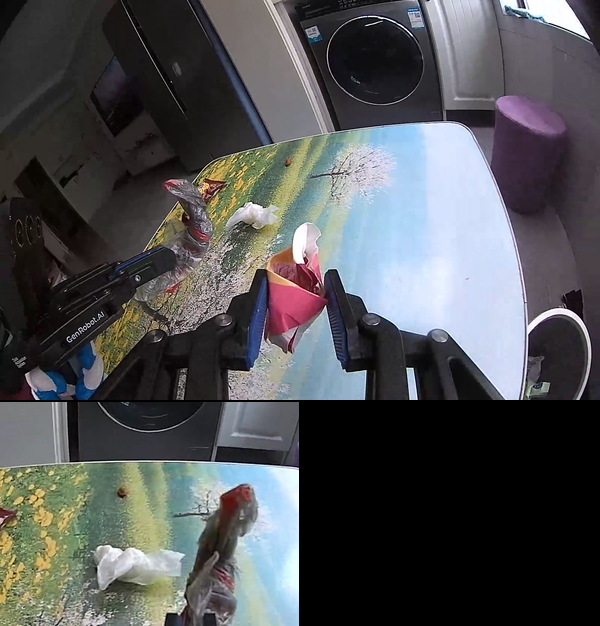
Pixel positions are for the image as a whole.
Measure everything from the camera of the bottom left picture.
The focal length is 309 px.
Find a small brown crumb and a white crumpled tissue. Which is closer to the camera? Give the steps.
Small brown crumb: at (120, 492), depth ≈ 35.6 cm
White crumpled tissue: at (129, 568), depth ≈ 23.9 cm
Comparison: 23.9 < 35.6
Answer: white crumpled tissue
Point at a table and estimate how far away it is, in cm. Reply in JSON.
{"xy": [296, 554], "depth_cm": 32.0}
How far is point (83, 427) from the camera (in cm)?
112.4
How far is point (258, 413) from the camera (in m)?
1.319
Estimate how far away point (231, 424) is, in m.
1.331
